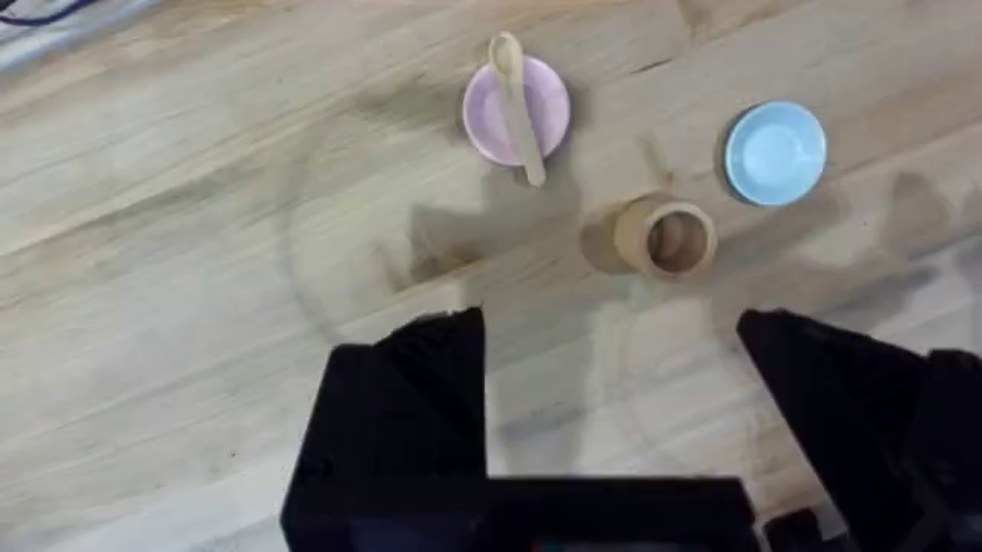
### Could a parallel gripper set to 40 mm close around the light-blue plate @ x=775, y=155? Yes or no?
no

